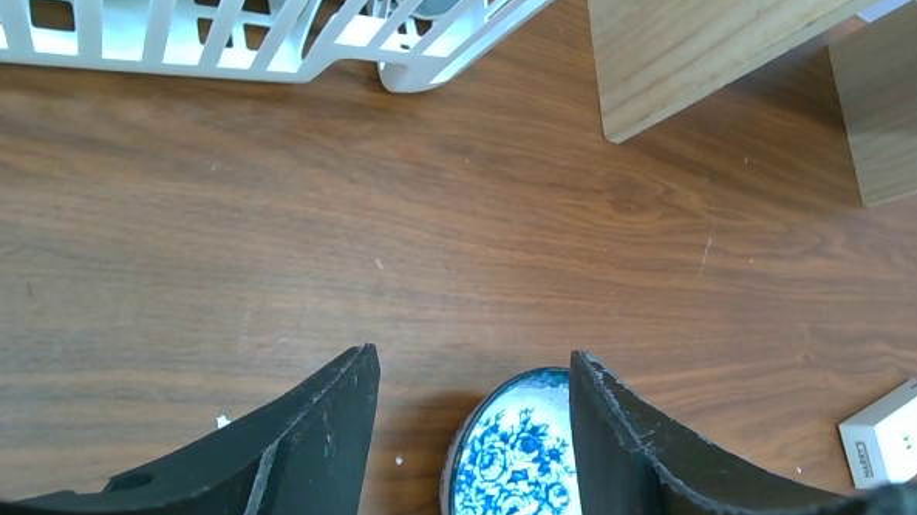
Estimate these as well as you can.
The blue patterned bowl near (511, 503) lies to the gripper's right.
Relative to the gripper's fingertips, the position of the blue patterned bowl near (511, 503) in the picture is lower.
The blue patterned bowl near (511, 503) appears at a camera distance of 13 inches.
